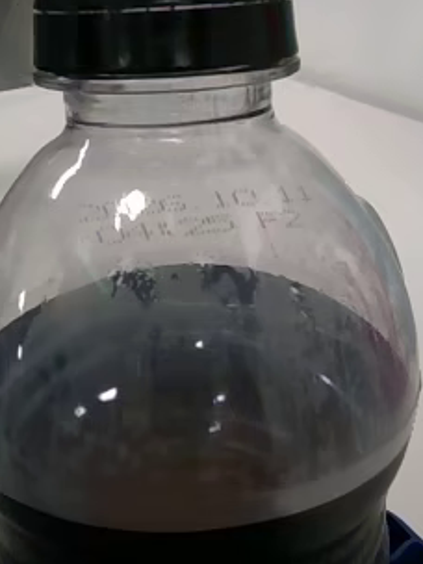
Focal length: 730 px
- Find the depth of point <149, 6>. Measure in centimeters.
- Depth: 8.7 centimeters.
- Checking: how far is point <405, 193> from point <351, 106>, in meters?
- Estimated: 0.219 meters.
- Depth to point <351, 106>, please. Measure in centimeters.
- About 68.5 centimeters.
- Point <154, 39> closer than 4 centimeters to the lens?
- No.
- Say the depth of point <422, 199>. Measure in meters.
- 0.485 meters from the camera.
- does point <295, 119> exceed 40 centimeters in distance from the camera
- Yes.
